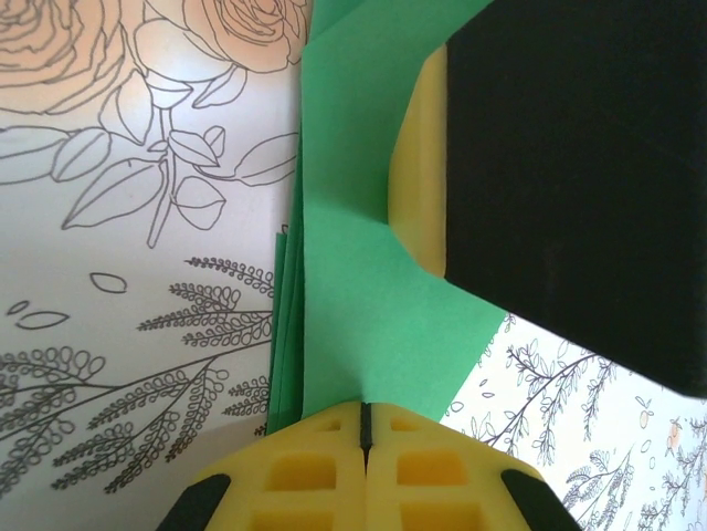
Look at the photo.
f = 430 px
The camera depth at point 189,349 is 77mm.
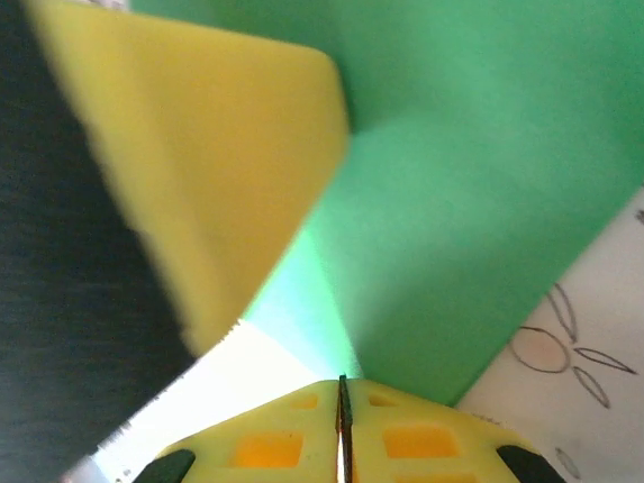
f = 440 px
The camera depth at point 410,251 is 72mm.
